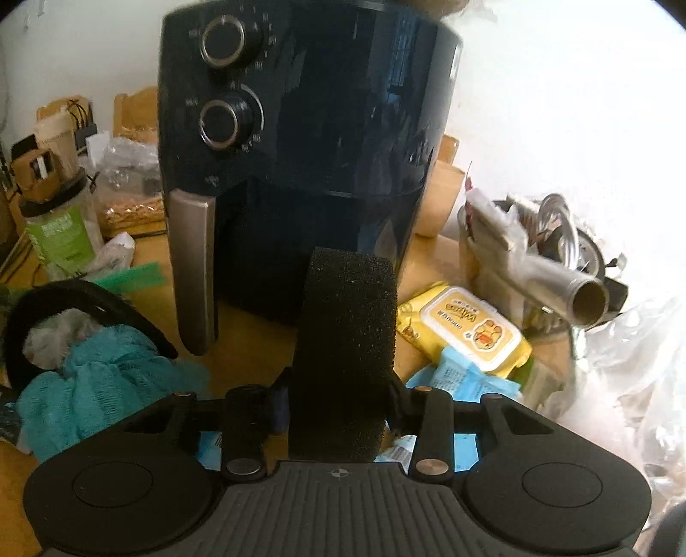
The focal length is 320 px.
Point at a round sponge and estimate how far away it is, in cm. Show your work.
Position in the image: (345, 351)
Endpoints: (294, 351), (392, 367)
Apparent size = √((392 - 294)² + (367 - 351)²) = 99 px
True size ≈ 3.5 cm
Distance = focal length · true size / apparent size = 320 · 3.5 / 99 = 11.3 cm
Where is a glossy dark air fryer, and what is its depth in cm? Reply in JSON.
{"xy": [308, 129], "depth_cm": 17.1}
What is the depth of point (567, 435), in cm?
6.0
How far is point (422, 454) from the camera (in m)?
0.063
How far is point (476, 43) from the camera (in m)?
0.354
